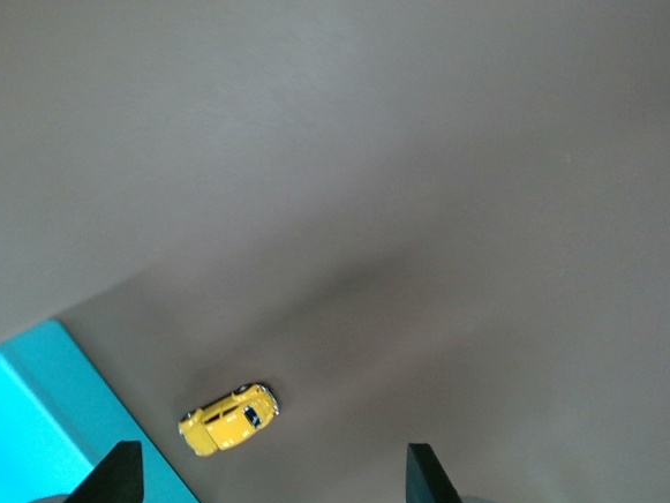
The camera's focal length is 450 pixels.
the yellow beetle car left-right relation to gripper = left
